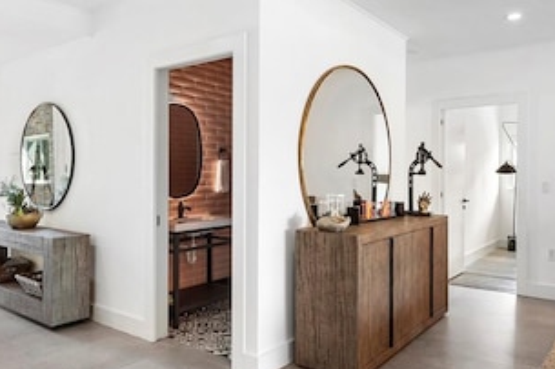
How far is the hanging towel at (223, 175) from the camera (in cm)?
516.0
